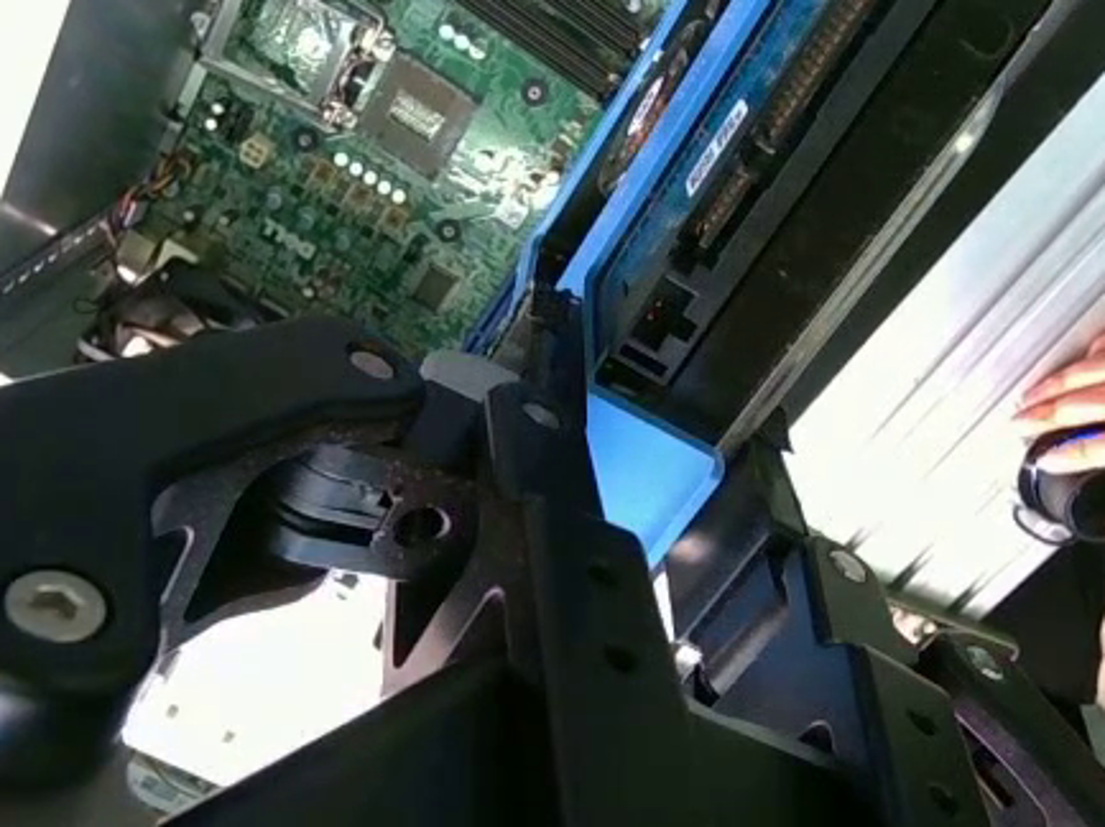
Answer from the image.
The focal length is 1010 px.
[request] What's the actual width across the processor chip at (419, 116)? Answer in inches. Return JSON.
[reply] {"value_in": 1.6}
